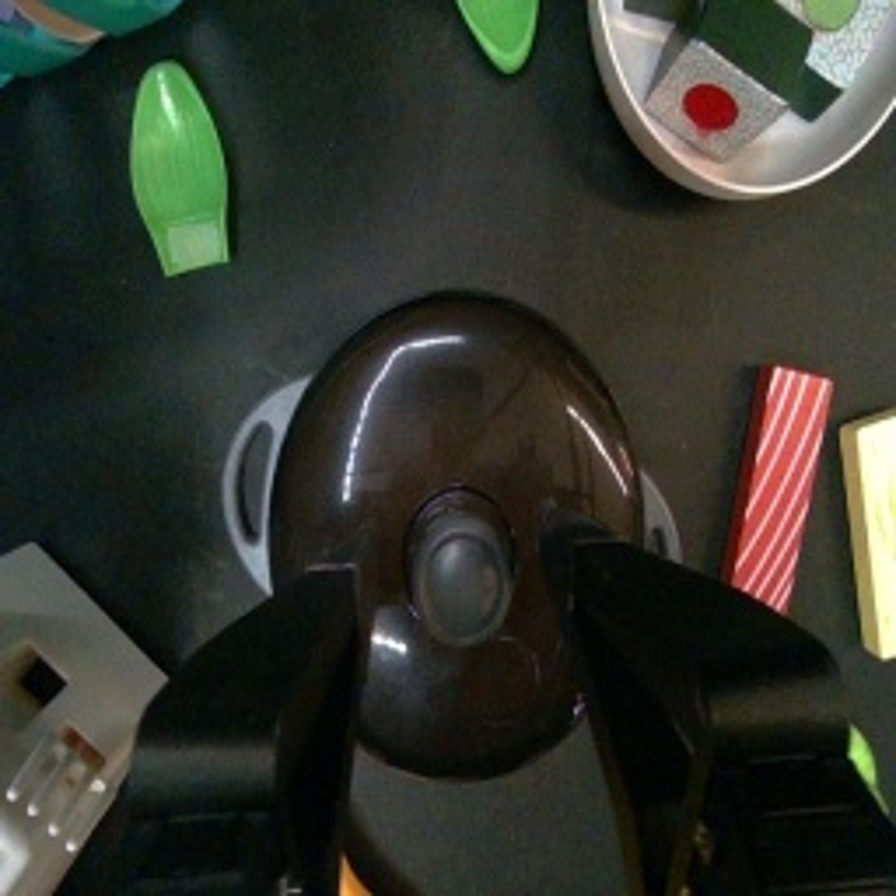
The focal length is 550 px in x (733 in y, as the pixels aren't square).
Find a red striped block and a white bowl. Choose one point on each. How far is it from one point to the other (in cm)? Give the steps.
Red striped block: pixel (789, 414), depth ≈ 21.8 cm
White bowl: pixel (796, 155), depth ≈ 20.4 cm
Difference in the image plane ≈ 7.3 cm
Depth difference = 21.8 − 20.4 = 1.4 cm
Distance = √(difference in the image plane² + depth difference²) = √(7.3² + 1.4²) = 7.4 cm
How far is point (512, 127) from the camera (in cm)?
21.1
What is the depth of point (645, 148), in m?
0.197
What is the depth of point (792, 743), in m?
0.071
